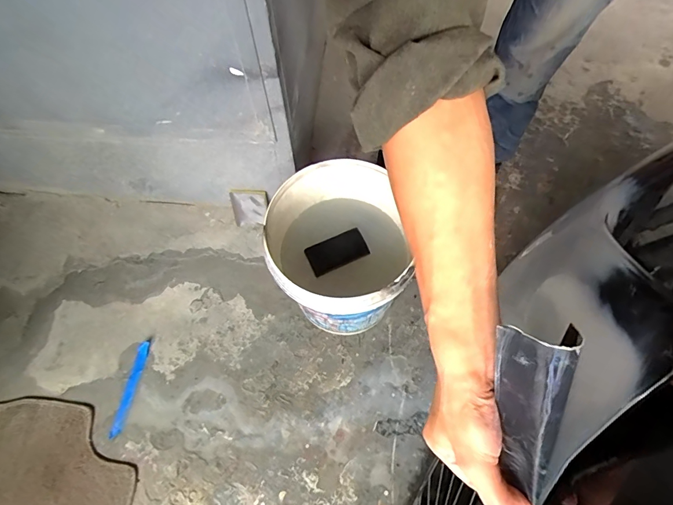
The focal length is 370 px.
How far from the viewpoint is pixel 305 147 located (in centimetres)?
109.5

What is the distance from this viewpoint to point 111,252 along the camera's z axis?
102.0 centimetres

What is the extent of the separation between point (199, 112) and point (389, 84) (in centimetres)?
59.7

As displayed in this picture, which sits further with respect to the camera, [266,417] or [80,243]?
[80,243]

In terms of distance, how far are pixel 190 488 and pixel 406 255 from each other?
698 millimetres

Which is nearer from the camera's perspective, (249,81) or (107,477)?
(249,81)

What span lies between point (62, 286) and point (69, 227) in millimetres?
158

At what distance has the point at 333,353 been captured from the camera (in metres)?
0.925

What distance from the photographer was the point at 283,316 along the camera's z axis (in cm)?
96.8

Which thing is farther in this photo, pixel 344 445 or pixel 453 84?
pixel 344 445

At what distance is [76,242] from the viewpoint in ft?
3.287

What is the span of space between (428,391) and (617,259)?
0.680 meters

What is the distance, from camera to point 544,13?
0.575 metres

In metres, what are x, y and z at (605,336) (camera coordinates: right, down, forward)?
(0.192, 0.060, 0.266)

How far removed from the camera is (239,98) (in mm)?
702

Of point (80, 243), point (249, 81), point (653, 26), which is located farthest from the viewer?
point (653, 26)

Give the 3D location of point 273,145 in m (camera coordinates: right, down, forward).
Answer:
(-0.138, -0.233, 0.809)

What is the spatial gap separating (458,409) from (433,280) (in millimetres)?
91

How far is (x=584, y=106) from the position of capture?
120.9 cm

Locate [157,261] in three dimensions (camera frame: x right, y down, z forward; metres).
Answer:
(-0.495, 0.025, 1.031)

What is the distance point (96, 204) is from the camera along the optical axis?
100.2cm

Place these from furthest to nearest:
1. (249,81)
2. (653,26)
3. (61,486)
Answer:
(653,26) → (61,486) → (249,81)

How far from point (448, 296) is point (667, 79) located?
5.118 ft
